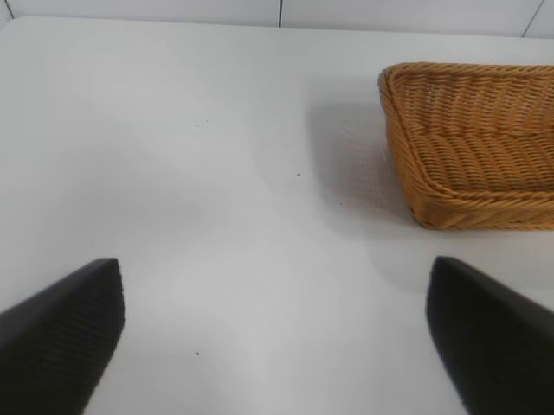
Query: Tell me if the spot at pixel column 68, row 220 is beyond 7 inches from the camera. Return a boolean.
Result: true
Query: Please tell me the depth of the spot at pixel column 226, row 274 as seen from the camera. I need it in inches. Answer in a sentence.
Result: It's roughly 15.4 inches from the lens.
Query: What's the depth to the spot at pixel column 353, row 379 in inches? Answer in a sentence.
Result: It's 13.3 inches away.
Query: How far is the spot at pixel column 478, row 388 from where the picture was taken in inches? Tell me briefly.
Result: Depth: 3.9 inches.
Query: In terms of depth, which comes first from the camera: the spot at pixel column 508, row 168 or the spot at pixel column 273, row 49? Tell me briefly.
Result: Should be the spot at pixel column 508, row 168.
